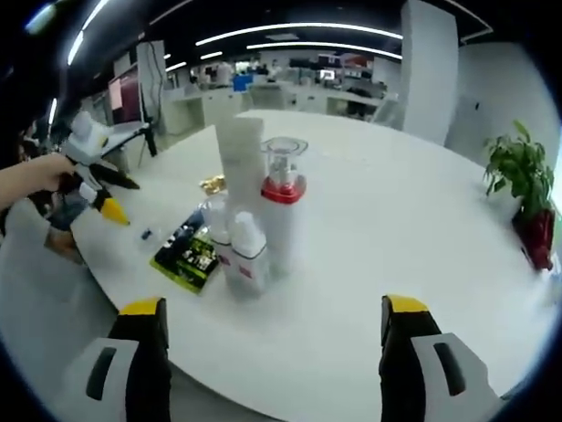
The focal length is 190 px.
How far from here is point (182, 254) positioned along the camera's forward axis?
26.7 cm

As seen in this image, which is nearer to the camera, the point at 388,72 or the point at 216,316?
the point at 216,316

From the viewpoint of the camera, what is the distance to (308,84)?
3.930 metres

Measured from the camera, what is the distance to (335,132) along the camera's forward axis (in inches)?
28.42

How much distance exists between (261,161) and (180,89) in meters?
3.711

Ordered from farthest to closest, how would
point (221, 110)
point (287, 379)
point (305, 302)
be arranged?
point (221, 110) > point (305, 302) > point (287, 379)

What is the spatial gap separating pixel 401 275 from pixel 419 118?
2.778 m

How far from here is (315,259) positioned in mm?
268

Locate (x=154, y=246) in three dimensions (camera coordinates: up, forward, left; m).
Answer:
(-0.061, 0.281, 0.220)

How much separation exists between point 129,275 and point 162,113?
345.2 cm

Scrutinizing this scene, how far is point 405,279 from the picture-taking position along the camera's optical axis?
0.758 ft

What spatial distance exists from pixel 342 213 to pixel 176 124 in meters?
3.506

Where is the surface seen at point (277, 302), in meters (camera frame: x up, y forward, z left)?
(-0.112, 0.218, 0.003)

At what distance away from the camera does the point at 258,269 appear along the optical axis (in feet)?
0.628

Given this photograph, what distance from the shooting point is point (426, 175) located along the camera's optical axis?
47.7 cm

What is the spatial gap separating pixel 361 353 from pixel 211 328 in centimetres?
17.8

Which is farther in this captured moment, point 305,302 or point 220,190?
point 220,190

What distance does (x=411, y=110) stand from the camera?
75.13 inches

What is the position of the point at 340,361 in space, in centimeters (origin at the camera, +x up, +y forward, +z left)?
(-16.4, 15.7, -6.7)

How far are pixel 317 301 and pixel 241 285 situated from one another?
9.8cm

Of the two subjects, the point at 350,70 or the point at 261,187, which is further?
the point at 350,70

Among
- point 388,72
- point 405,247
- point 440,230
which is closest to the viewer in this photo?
point 405,247

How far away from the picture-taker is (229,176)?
0.675 ft
